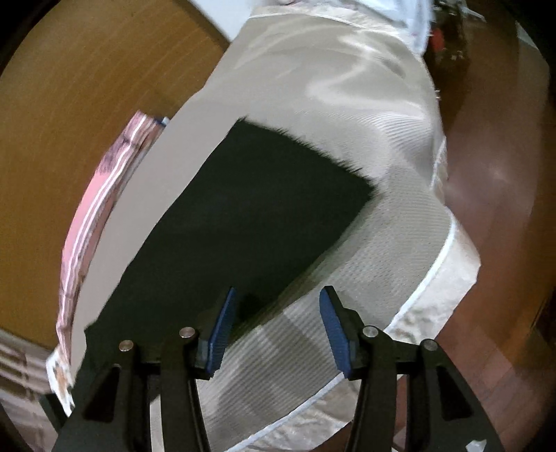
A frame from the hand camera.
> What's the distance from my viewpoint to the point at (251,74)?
roughly 0.399m
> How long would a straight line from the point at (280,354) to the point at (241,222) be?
roughly 0.107m
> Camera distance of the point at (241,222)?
roughly 0.175m
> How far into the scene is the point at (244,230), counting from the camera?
roughly 0.171m
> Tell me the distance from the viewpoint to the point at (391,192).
roughly 0.134m
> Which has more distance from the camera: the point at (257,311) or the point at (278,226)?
the point at (278,226)
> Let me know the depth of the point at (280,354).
roughly 0.123m
